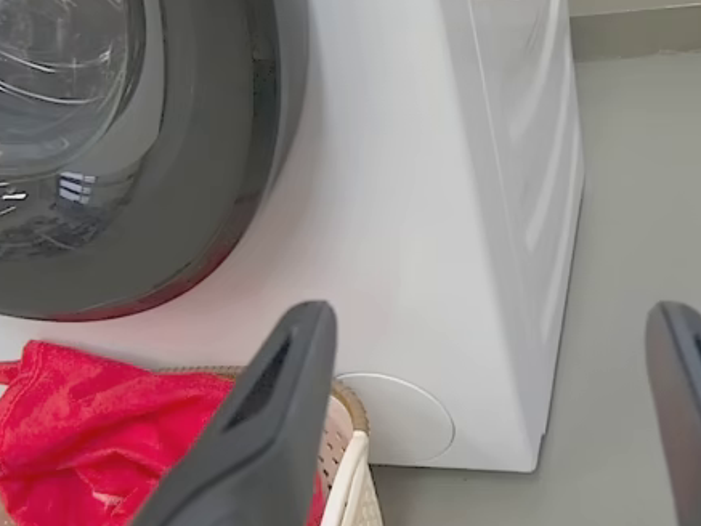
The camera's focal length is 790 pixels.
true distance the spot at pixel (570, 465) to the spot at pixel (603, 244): 30.3 cm
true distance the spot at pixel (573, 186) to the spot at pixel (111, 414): 50.6 cm
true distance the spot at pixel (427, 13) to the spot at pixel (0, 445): 42.5 cm
